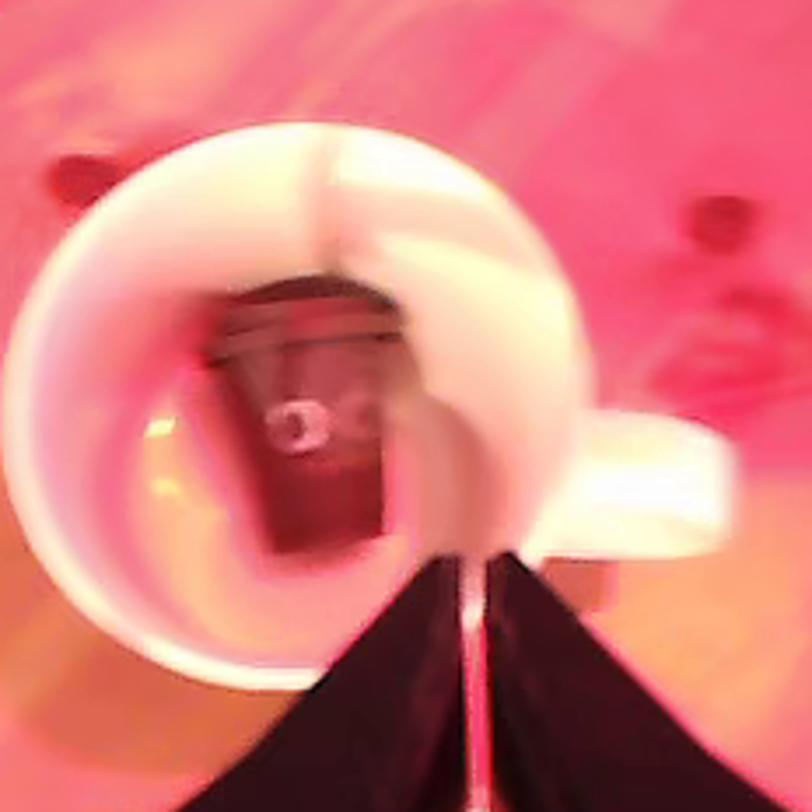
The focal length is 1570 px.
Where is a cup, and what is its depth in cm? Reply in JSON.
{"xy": [159, 519], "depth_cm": 28.7}
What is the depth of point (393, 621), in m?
0.114
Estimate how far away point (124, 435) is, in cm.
28.1
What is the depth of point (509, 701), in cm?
10.2
